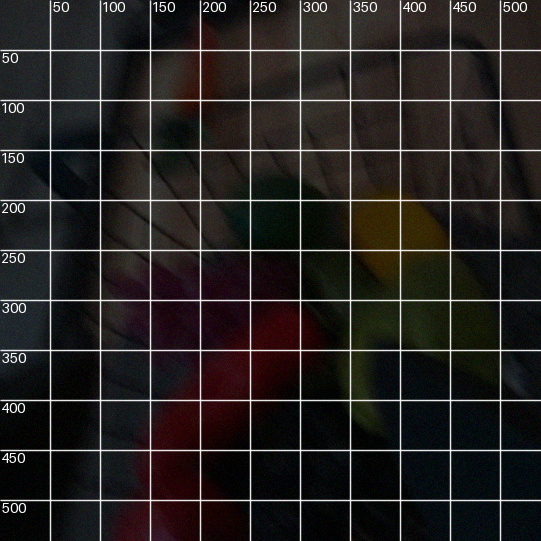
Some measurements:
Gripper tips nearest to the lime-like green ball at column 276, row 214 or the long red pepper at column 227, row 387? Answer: It would be the long red pepper.
